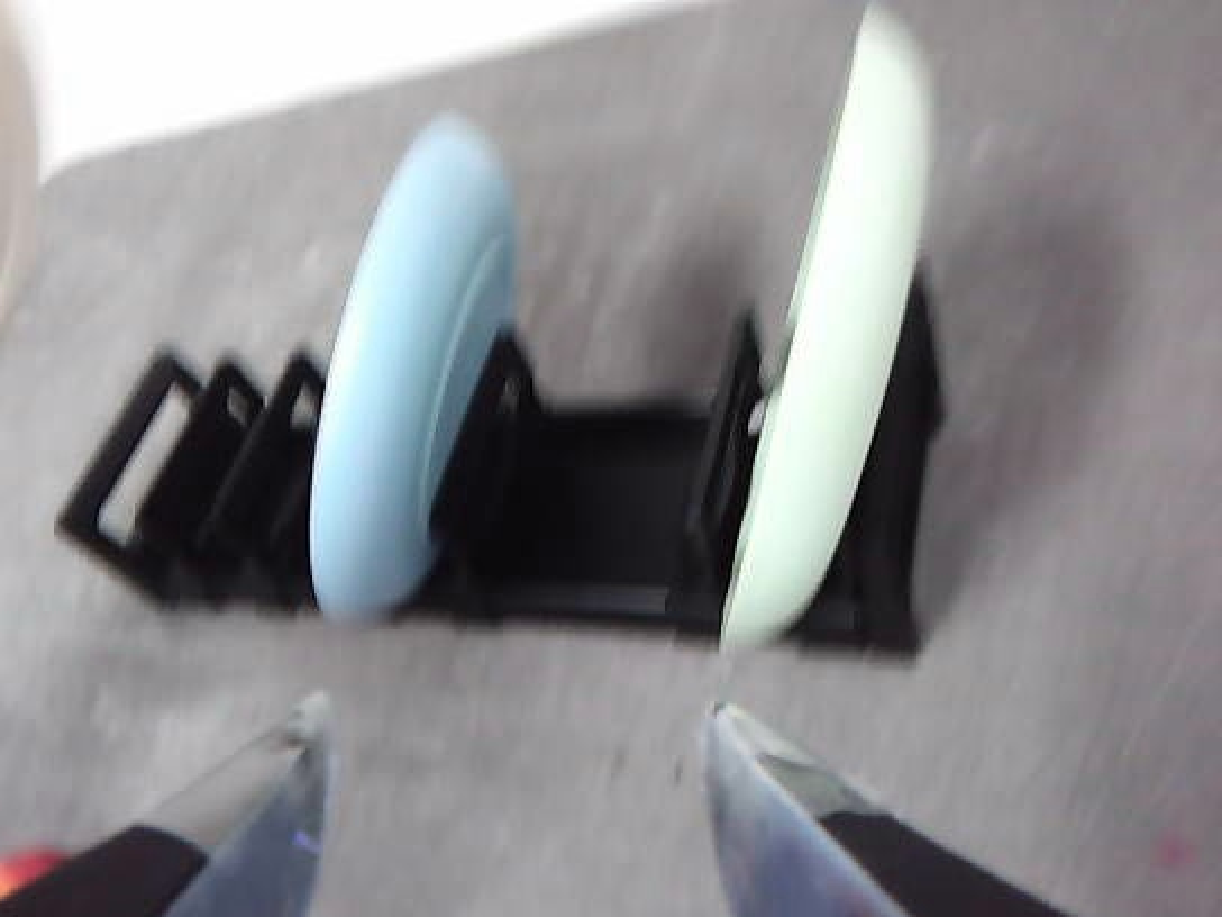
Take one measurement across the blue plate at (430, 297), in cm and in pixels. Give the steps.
Actual size ≈ 18.6 cm
Edges: (330, 615), (484, 140)
Apparent size = sqrt((484 - 330)^2 + (615 - 140)^2) = 499 px
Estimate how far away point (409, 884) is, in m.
0.404
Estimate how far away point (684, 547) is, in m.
0.420
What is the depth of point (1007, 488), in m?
0.394
